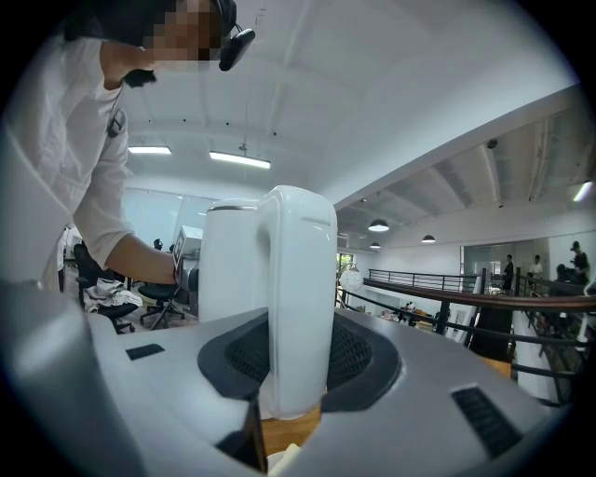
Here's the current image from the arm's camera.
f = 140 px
Measured from the camera, the closer of the spot at pixel (196,144) and the spot at pixel (317,110) is the spot at pixel (317,110).
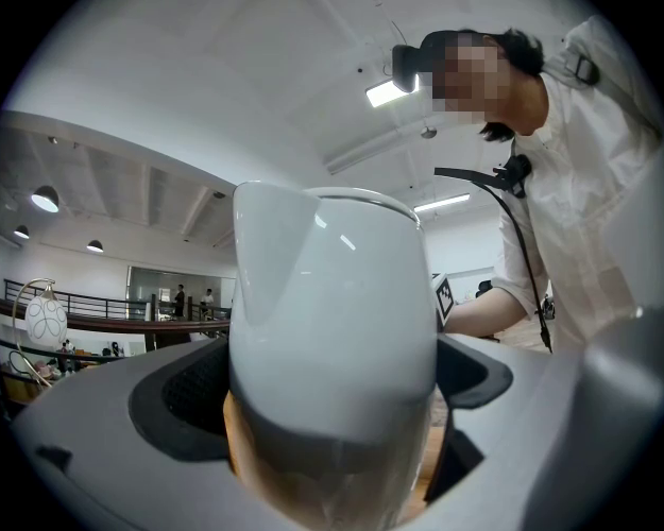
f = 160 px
Measured from the camera, the closer of the spot at pixel (365,126) and the spot at pixel (363,157) is the spot at pixel (365,126).
